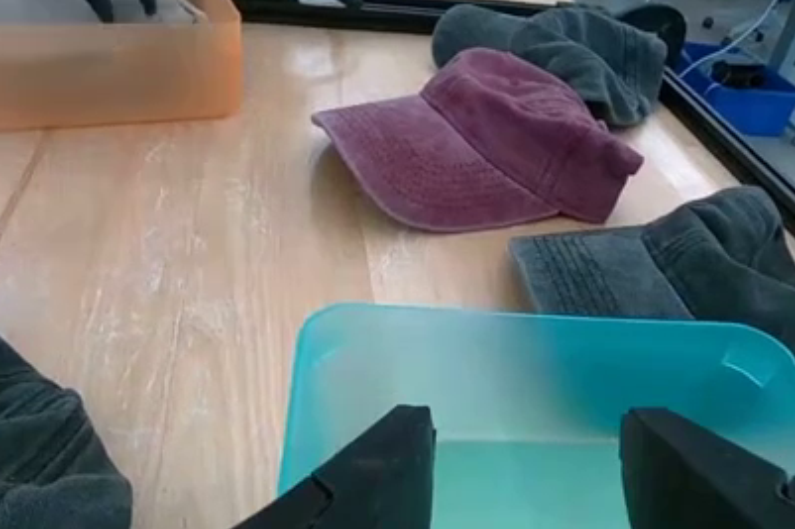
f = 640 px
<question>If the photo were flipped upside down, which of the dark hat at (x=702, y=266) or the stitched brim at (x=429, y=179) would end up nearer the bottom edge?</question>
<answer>the stitched brim</answer>
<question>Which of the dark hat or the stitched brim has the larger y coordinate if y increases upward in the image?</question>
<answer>the stitched brim</answer>
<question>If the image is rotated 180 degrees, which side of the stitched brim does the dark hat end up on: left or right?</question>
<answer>left</answer>
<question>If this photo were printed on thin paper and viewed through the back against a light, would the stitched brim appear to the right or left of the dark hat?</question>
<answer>right</answer>
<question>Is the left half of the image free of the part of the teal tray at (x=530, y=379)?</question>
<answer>yes</answer>
